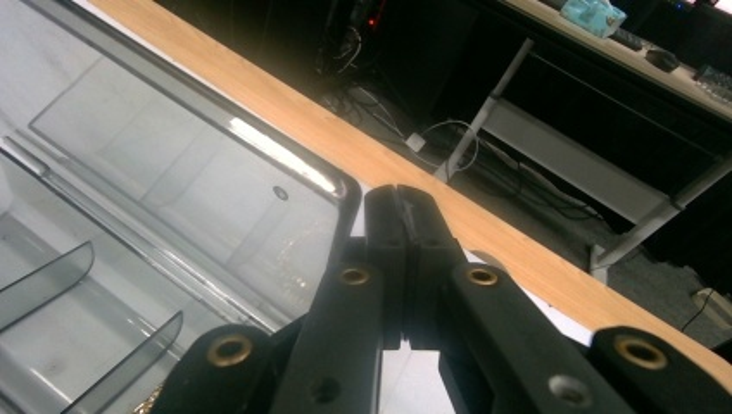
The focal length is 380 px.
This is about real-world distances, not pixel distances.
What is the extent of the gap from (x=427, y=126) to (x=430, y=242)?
1.631m

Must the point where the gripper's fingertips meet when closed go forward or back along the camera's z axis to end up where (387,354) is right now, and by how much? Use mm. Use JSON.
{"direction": "forward", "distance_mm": 105}

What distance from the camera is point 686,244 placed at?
5.225ft

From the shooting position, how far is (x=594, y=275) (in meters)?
1.441

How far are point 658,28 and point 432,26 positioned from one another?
80.0 cm

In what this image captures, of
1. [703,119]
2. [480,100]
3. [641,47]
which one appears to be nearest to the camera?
[703,119]

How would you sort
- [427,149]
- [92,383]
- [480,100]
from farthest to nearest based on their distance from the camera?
[427,149] → [480,100] → [92,383]

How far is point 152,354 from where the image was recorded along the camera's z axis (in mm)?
171

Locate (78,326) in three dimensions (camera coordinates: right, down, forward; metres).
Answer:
(-0.134, 0.056, 0.174)

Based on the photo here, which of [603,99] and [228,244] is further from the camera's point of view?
[603,99]

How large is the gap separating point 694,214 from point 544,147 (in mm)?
686

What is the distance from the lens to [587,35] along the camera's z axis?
0.893 meters

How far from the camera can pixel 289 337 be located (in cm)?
6.3

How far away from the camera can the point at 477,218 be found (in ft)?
1.221

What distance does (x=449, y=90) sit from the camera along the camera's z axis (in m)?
1.520

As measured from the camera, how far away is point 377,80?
75.52 inches

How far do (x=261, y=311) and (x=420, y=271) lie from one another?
0.512ft

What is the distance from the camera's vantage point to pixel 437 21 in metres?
1.477

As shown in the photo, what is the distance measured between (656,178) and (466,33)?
85.4cm

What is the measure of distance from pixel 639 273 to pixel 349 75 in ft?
5.205

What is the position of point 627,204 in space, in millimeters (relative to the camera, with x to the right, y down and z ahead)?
(990, -9, 1407)

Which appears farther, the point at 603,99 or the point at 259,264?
the point at 603,99

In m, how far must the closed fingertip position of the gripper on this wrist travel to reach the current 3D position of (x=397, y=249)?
0.033

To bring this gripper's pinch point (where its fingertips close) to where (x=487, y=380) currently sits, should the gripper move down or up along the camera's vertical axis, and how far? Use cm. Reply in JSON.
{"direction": "down", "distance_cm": 1.9}

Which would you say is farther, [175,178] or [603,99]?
[603,99]

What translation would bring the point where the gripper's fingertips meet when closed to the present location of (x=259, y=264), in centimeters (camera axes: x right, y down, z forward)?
(-7.3, 2.9, 11.7)

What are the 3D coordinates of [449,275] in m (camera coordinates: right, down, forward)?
(0.016, 0.013, 0.072)
